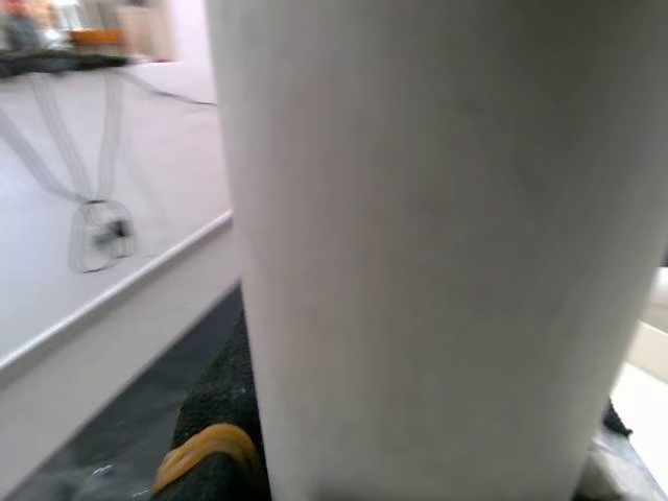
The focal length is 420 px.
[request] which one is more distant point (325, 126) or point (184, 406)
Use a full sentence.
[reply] Seen from the camera, of point (325, 126) and point (184, 406) the further one is point (184, 406).
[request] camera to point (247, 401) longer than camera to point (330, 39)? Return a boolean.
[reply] True
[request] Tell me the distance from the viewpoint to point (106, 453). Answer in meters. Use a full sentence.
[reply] The distance between the lens and point (106, 453) is 0.256 metres.
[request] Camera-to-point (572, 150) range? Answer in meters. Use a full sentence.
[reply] From the look of it, point (572, 150) is 0.041 metres from the camera.
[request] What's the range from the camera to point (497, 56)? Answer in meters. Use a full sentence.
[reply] The z-distance from the camera to point (497, 56) is 0.038 metres.
